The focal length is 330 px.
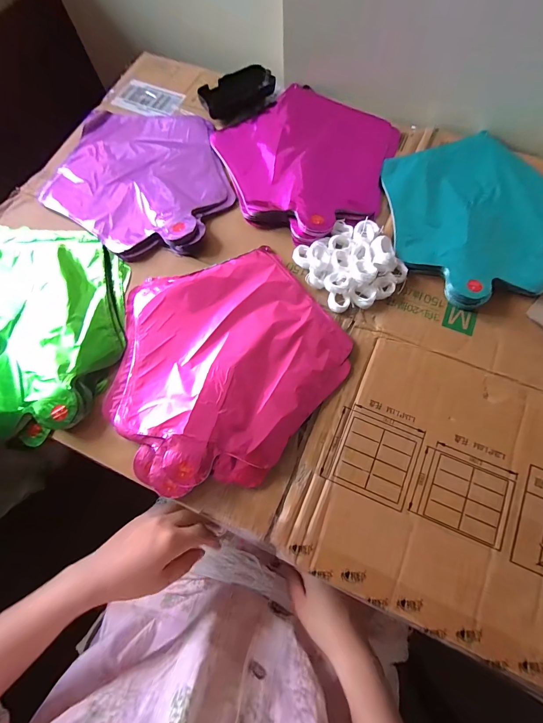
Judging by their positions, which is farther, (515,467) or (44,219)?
(44,219)

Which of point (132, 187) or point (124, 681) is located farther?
point (132, 187)

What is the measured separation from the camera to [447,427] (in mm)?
331

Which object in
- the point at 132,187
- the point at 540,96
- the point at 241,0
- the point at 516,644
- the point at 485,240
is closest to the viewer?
the point at 516,644

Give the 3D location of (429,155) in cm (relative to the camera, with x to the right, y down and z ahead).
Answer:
(21.6, -28.2, 45.1)

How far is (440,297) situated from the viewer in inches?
14.81

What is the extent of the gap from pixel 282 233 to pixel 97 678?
1.729 feet

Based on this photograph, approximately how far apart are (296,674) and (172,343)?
365mm

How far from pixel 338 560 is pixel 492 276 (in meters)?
0.334

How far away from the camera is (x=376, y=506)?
314mm

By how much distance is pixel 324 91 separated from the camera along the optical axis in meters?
0.602

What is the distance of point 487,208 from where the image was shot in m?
0.406

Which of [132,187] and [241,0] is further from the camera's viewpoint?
[241,0]

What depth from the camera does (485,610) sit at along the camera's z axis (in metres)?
0.289

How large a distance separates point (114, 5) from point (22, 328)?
29.76 inches

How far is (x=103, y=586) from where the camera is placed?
0.976 ft

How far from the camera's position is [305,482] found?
0.324 meters

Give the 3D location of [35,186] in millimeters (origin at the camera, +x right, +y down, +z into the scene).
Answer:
(-334, -248, 467)

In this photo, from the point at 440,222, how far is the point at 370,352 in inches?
7.49

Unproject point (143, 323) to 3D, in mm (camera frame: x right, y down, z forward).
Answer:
(-145, -43, 374)

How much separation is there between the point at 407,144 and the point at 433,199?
0.389ft

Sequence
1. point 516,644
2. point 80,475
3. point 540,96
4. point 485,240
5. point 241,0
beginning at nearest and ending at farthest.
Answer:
point 516,644 → point 485,240 → point 540,96 → point 241,0 → point 80,475

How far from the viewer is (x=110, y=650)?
1.168 ft
